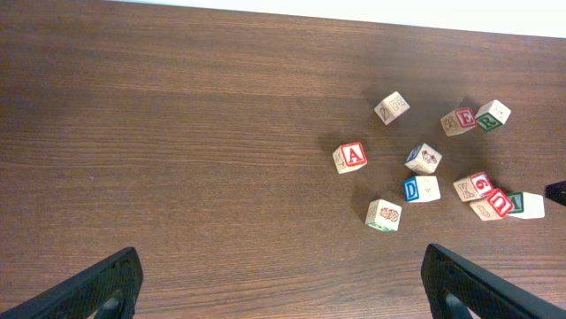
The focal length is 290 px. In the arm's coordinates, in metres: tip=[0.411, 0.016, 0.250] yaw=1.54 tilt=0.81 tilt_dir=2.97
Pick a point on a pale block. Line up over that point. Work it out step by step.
Pale block: at (384, 212)
Where the gripper would land: (249, 261)
Offset right in the picture ≈ 0.161 m
Offset up in the picture ≈ 0.059 m
Picture right, in the arm's axes = (cos(yaw), sin(yaw)) = (cos(1.54), sin(1.54)) = (0.031, 1.000)
Picture up, in the arm's axes = (-sin(yaw), cos(yaw)) = (-1.000, 0.031)
Move = offset right · picture right + offset up · picture up = 0.161 · (0.031, 1.000) + 0.059 · (-1.000, 0.031) = (-0.054, 0.163) m
Target = tip + move = (0.411, 0.016) + (-0.054, 0.163) = (0.357, 0.179) m
Distance to move = √((-0.054)² + 0.163²) = 0.172 m
Lined up before moving (within 0.02 m)? 0.172 ≥ 0.02, so no
